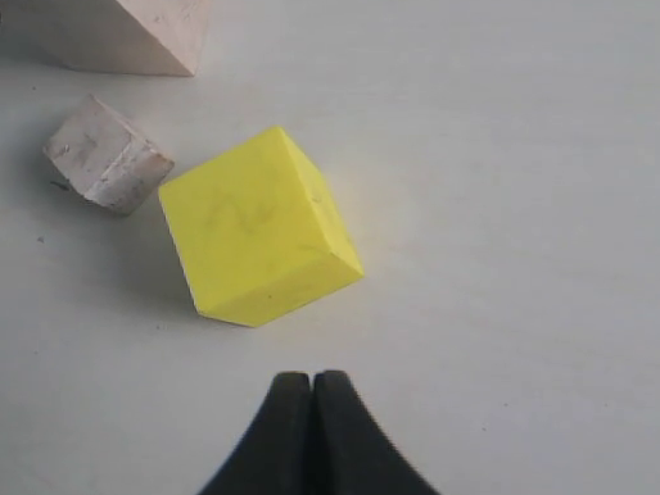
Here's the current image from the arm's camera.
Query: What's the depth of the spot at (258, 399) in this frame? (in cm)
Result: 29.8
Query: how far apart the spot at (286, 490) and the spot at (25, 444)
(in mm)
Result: 304
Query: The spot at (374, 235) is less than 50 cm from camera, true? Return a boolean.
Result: true
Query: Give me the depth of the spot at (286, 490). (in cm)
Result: 7.8
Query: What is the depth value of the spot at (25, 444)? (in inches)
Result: 12.9
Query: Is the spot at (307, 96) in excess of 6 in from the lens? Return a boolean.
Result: true
